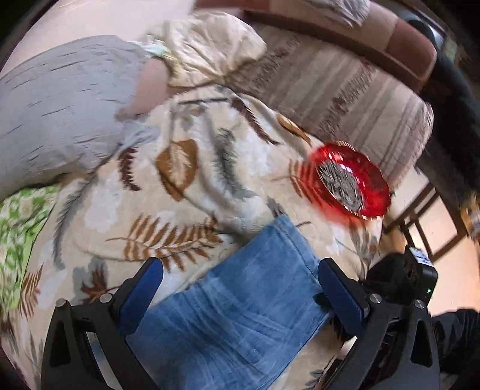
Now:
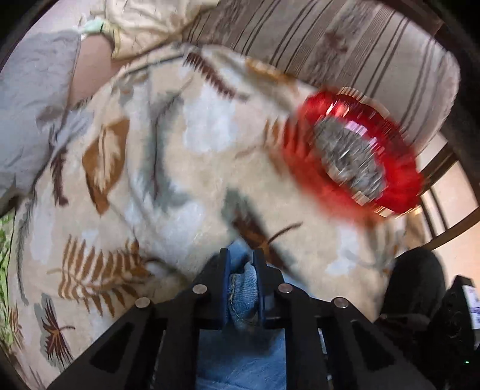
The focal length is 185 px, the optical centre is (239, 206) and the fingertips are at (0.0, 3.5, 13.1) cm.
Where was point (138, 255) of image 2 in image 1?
[213, 229]
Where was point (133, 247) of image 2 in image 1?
[211, 222]
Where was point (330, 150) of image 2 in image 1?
[329, 182]
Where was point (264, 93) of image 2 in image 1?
[288, 142]
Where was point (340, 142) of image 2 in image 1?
[335, 178]
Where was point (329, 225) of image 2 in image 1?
[327, 225]
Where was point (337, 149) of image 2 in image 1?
[333, 182]
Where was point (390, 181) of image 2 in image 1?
[368, 203]
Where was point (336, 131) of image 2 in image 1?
[333, 171]
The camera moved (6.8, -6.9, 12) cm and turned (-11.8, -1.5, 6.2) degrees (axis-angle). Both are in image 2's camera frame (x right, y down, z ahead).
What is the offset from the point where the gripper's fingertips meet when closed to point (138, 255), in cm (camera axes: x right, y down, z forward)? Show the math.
Same point in image 1: (213, 229)
Lens distortion: too large to triangulate
Estimated depth ~ 15.8 cm
Right of the camera ~ -10.0 cm
Down from the camera ~ 4.9 cm
Offset = (right, down, depth) - fingertips = (-10.0, 4.9, 15.8) - (0.0, 3.5, 13.1) = (-10.0, 1.4, 2.7) cm
Between the fingers? no
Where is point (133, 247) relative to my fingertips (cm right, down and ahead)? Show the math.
Same point in image 1: (211, 222)
Lens distortion: too large to triangulate
Estimated depth ~ 15.8 cm
Right of the camera ~ -10.5 cm
Down from the camera ~ 4.0 cm
Offset = (right, down, depth) - fingertips = (-10.5, 4.0, 15.8) - (0.0, 3.5, 13.1) = (-10.5, 0.5, 2.7) cm
Between the fingers? no
